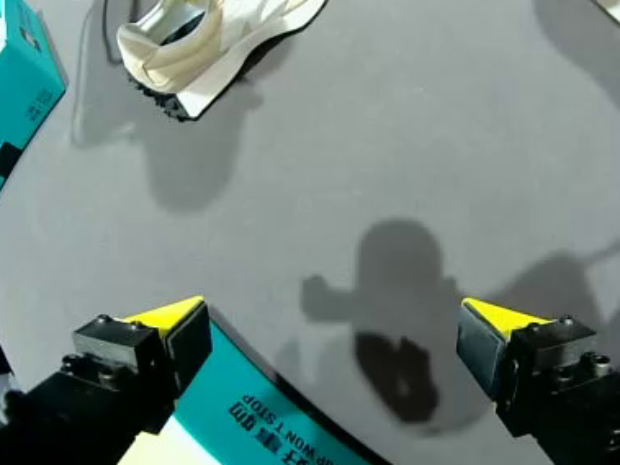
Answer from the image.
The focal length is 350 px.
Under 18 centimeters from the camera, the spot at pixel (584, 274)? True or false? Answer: False.
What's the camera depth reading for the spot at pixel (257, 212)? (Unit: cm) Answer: 31.4
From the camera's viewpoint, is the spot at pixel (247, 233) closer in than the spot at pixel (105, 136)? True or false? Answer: True.
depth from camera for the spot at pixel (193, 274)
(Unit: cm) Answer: 31.6
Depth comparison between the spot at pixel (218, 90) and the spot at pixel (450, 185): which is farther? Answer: spot at pixel (218, 90)
